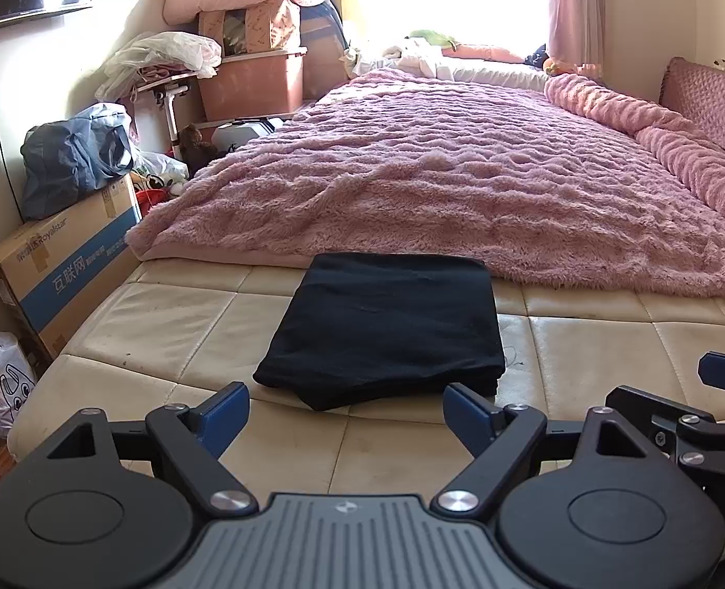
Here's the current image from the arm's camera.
Which has the larger depth value, the fluffy pink blanket seen at <448, 183> or the black pants seen at <385, 328>? Answer in a sentence. -> The fluffy pink blanket sits farther back.
Is point <272, 398> less than 170 mm from the camera? -> No
Estimate depth: point <55, 427>. Answer in mm. Tell me briefly. -> About 318 mm from the camera.
Out of the cardboard box seen at <68, 271> and the cream quilted mattress seen at <162, 323>, which one is the farther away? Answer in a sentence. -> The more distant is the cardboard box.
Which has the lower depth value, point <546, 382> or point <152, 16>? Tell me briefly. -> Point <546, 382>, I think.
What's the camera depth reading for point <340, 423>? Answer in mm. Answer in a sentence. -> That's 348 mm.
If I'm looking through this camera, how far away is point <97, 54>? Answer in mm. Tell me briefly. -> 1108 mm or so.
What distance separates point <188, 15> from the camera? Answer in mm. Tell me briefly. -> About 1464 mm.
